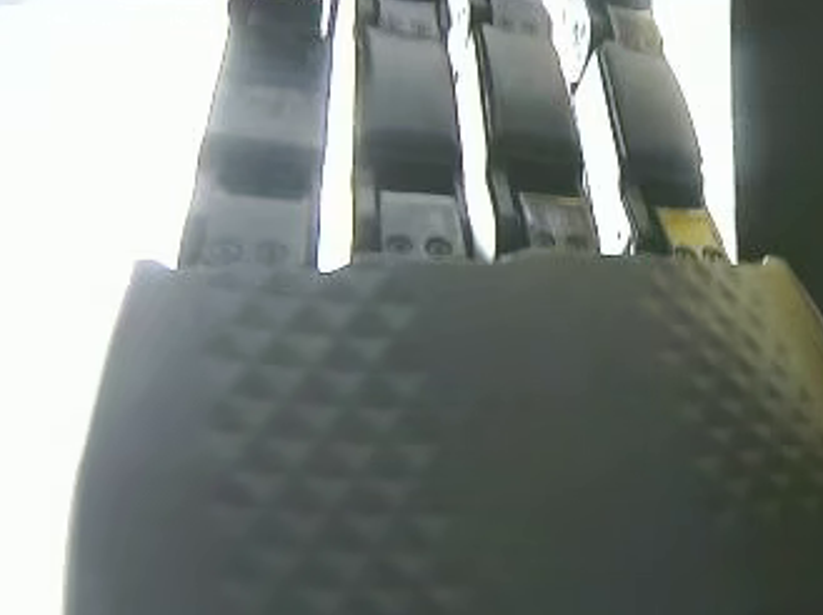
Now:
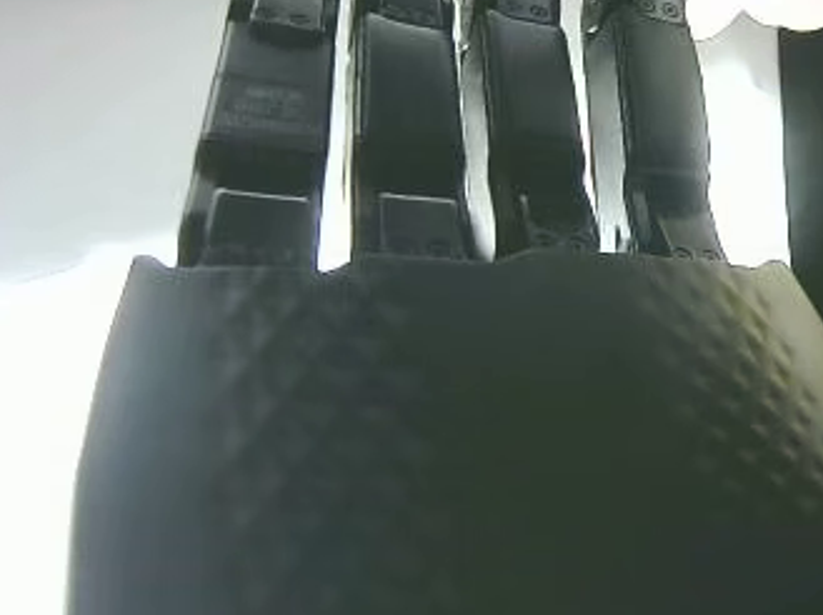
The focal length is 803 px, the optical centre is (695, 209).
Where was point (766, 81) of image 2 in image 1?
out of view
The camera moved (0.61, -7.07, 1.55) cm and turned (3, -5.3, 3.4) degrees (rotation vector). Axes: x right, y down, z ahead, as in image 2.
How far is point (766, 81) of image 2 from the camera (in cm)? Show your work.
Same point in image 1: out of view, so can't triangulate
Depth by eye ≈ 52.2 cm
